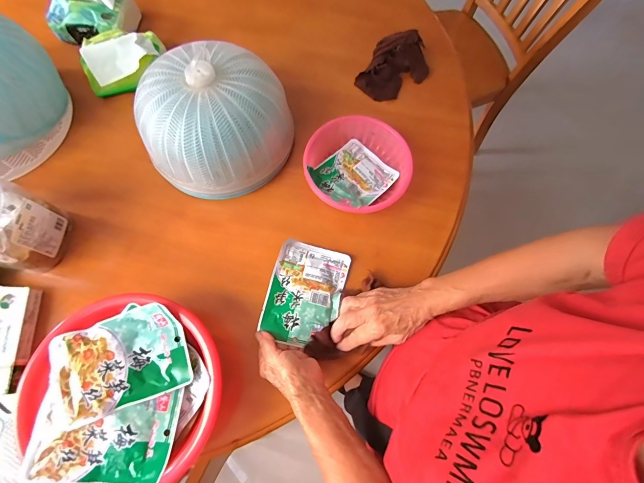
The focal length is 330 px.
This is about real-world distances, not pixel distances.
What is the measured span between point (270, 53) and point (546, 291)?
2.073ft

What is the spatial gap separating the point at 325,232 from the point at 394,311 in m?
0.174

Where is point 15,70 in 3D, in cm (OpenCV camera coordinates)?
(-45.2, -25.3, 48.3)

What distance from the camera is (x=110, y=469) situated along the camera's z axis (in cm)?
37.1

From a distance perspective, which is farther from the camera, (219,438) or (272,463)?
(272,463)

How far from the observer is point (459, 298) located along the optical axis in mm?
402

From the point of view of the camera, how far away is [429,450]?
262mm

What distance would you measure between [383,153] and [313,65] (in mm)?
243

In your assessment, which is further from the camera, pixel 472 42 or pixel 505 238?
pixel 505 238

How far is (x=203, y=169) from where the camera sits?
479 mm

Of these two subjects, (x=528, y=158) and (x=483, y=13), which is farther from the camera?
(x=528, y=158)

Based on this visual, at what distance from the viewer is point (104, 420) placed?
37.8 centimetres

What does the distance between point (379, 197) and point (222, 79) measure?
0.973 ft

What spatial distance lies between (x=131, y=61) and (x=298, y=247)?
1.393 ft

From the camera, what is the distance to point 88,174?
1.814 ft

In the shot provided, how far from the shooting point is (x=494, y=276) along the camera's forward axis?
1.266 feet

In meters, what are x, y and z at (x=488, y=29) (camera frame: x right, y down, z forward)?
(0.551, -0.702, 1.083)

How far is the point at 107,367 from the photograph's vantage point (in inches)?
15.24

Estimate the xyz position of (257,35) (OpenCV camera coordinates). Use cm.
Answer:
(-13.1, -42.0, 66.7)

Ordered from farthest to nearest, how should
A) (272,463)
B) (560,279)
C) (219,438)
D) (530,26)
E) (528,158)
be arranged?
(528,158) → (272,463) → (530,26) → (219,438) → (560,279)

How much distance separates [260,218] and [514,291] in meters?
0.372

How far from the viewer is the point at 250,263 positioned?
0.516m

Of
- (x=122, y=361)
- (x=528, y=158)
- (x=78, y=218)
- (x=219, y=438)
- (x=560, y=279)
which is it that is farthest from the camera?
(x=528, y=158)
